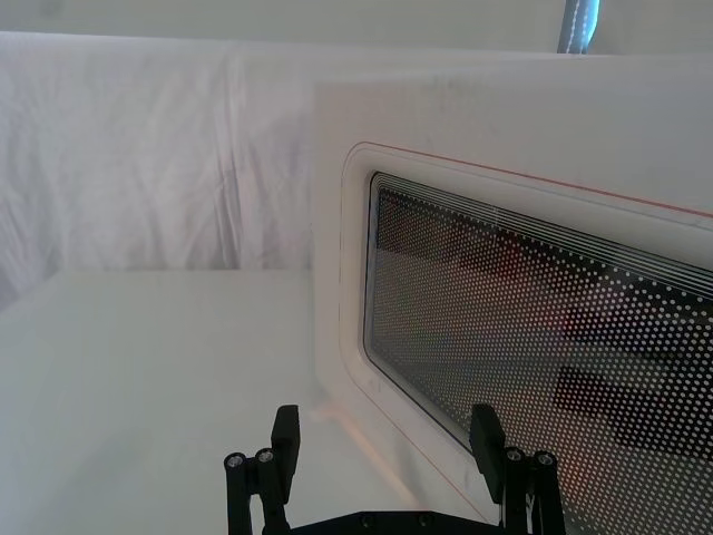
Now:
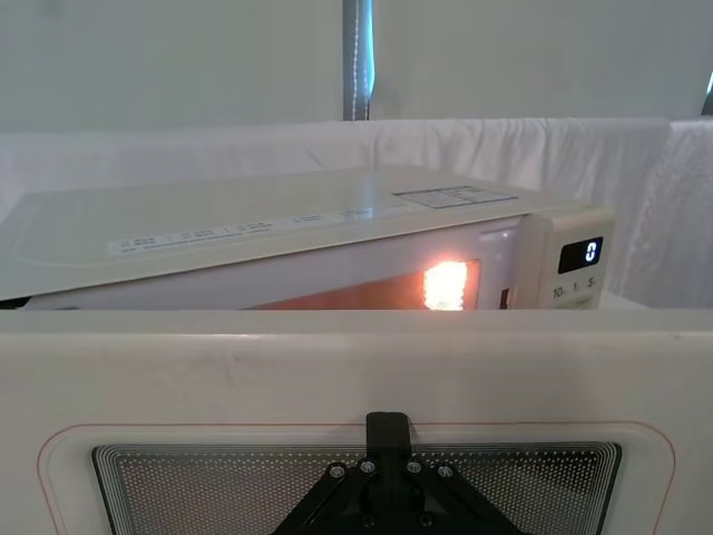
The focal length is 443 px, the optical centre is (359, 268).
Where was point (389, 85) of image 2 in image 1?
[610, 35]
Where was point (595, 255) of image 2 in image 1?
out of view
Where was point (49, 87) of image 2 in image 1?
[314, 25]
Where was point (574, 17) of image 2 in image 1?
out of view
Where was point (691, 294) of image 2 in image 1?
out of view
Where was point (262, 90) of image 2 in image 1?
[481, 35]
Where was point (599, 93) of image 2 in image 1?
out of view
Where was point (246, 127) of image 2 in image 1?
[473, 50]
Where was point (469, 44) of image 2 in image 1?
out of view
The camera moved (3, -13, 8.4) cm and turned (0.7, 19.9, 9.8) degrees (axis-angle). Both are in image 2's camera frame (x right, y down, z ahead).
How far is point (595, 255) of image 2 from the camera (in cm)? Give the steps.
Same point in image 1: out of view, so can't triangulate
Depth ≈ 35.9 cm
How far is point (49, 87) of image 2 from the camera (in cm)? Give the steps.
Same point in image 1: (314, 25)
Lens distortion: small
Corrected for the turn = (314, 25) rotated by (-0.7, -19.9, -9.8) degrees = (100, 29)
Disparity in y = 29 - 87 = -58 px
Pixels from centre = 29 - 268 = -239 px
Depth = (focal length × move down - pixels from centre × move ahead) / disparity = (443 × (-13) - (-239) × 8.4) / (-58) = (-5759 - (-2007.6)) / (-58) = -3751.4 / (-58) = 64.7 cm
